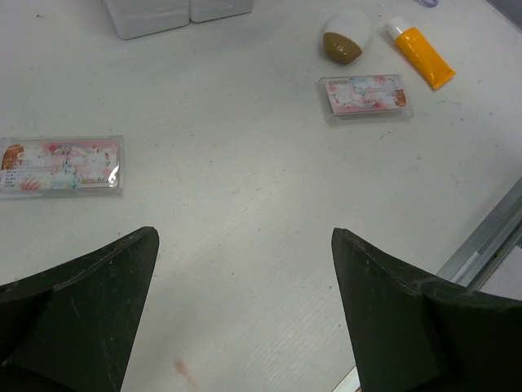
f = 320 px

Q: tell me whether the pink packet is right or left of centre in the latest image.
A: left
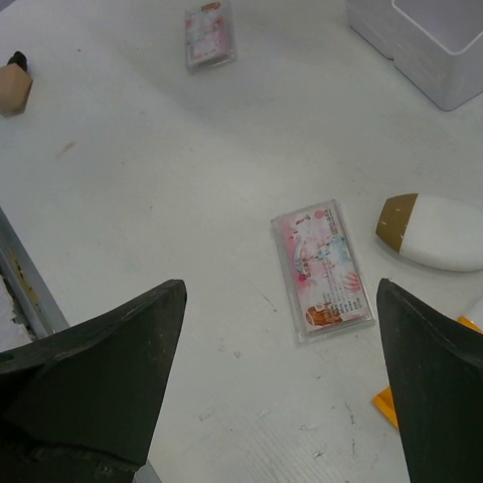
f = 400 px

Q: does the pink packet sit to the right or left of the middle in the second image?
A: right
